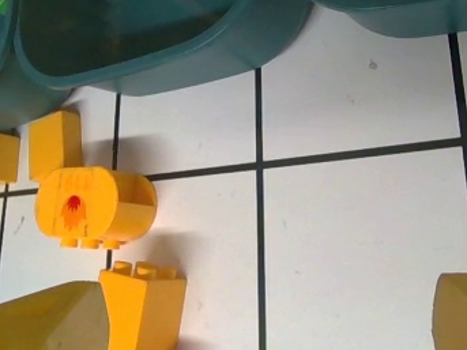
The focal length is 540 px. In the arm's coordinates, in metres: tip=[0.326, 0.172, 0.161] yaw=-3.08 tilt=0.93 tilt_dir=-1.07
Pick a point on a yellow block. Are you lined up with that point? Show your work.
Yellow block: pixel (145, 293)
Where the gripper would land if lowered vertically: (451, 301)
Offset right in the picture ≈ -0.131 m
Offset up in the picture ≈ 0.005 m
Picture right, in the arm's axes = (cos(yaw), sin(yaw)) = (cos(-3.08), sin(-3.08)) = (-0.998, -0.062)
Picture up, in the arm's axes = (-sin(yaw), cos(yaw)) = (0.062, -0.998)
Move = offset right × picture right + offset up × picture up = -0.131 × (-0.998, -0.062) + 0.005 × (0.062, -0.998) = (0.131, 0.003) m
New position = tip + move = (0.326, 0.172) + (0.131, 0.003) = (0.457, 0.175) m
Distance to move = √(0.131² + 0.003²) = 0.131 m
Lined up (within 0.02 m)? 0.131 ≥ 0.02, so no
